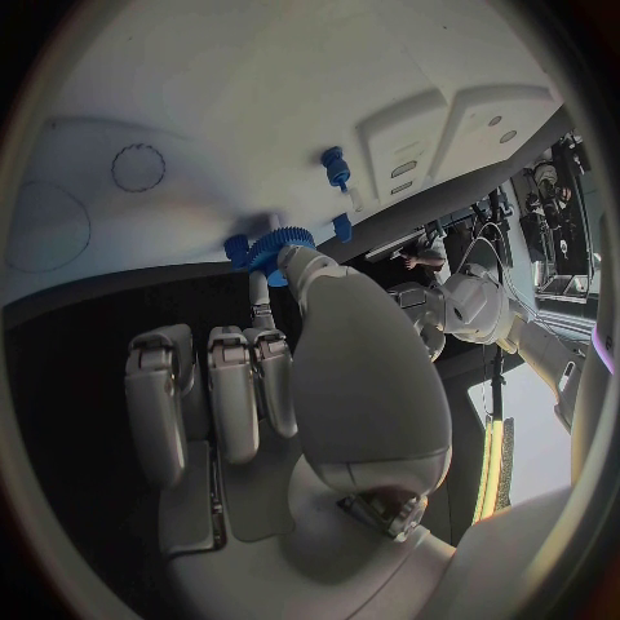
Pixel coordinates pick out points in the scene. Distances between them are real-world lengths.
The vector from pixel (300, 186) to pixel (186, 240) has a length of 0.090m.
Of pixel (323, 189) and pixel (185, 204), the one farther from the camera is pixel (323, 189).
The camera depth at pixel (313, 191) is 0.126m.
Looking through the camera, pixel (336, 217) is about 0.193m away.
